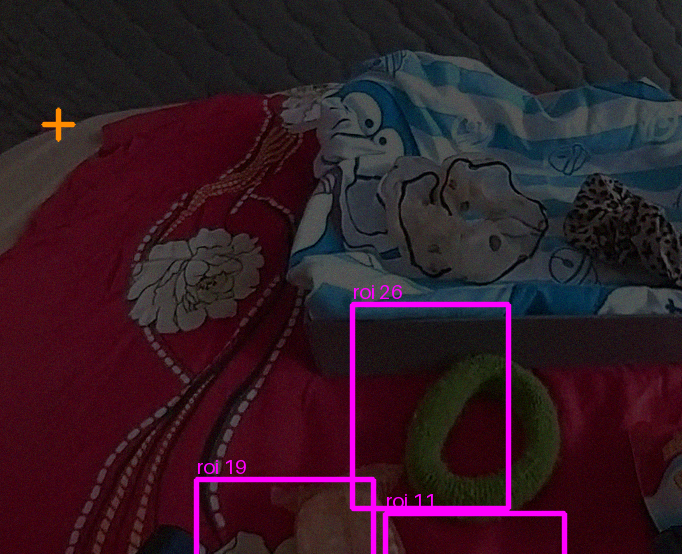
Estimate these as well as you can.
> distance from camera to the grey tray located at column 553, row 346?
The depth is 256 mm.
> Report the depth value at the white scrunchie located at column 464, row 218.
It's 314 mm away.
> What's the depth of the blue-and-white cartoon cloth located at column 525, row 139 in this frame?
Estimated at 402 mm.
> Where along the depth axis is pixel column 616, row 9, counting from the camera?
About 574 mm.
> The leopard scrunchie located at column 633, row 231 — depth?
The camera is 288 mm from the leopard scrunchie located at column 633, row 231.
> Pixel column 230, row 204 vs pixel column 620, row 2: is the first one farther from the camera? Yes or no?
no
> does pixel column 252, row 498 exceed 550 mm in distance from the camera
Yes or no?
no
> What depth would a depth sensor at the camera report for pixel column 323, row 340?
Its depth is about 263 mm.
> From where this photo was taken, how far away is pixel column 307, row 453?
Its depth is about 244 mm.
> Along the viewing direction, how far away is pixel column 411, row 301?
That's 247 mm.
